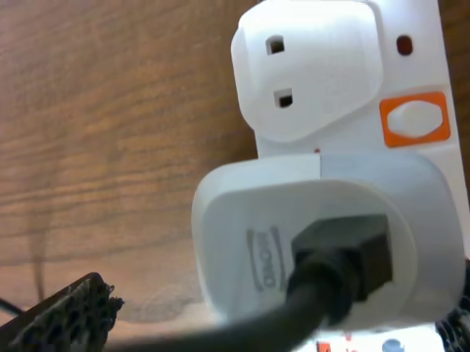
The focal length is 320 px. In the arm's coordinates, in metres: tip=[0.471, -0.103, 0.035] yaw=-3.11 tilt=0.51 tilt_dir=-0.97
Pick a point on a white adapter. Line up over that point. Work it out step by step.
White adapter: pixel (260, 211)
Going straight down, the gripper lands at: (254, 290)
Error right in the picture ≈ 0.006 m
Error up in the picture ≈ 0.026 m
Picture right, in the arm's axes = (cos(yaw), sin(yaw)) = (cos(-3.11), sin(-3.11)) = (-1.000, -0.032)
Picture up, in the arm's axes = (-sin(yaw), cos(yaw)) = (0.032, -1.000)
Move = error right × picture right + error up × picture up = 0.006 × (-1.000, -0.032) + 0.026 × (0.032, -1.000) = (-0.005, -0.026) m
Goal = tip + move = (0.471, -0.103) + (-0.005, -0.026) = (0.466, -0.129) m
Length of the move = √((-0.005)² + (-0.026)²) = 0.026 m
Already lined up (within 0.02 m)? 0.026 ≥ 0.02, so no
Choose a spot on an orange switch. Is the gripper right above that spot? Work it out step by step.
Orange switch: pixel (415, 116)
Going straight down, the gripper lands at: (254, 290)
Error right in the picture ≈ 0.047 m
Error up in the picture ≈ 0.054 m
Picture right, in the arm's axes = (cos(yaw), sin(yaw)) = (cos(-3.11), sin(-3.11)) = (-1.000, -0.032)
Picture up, in the arm's axes = (-sin(yaw), cos(yaw)) = (0.032, -1.000)
Move = error right × picture right + error up × picture up = 0.047 × (-1.000, -0.032) + 0.054 × (0.032, -1.000) = (-0.045, -0.056) m
Goal = tip + move = (0.471, -0.103) + (-0.045, -0.056) = (0.426, -0.159) m
Length of the move = √((-0.045)² + (-0.056)²) = 0.072 m
Lined up (within 0.02 m)? 0.072 ≥ 0.02, so no
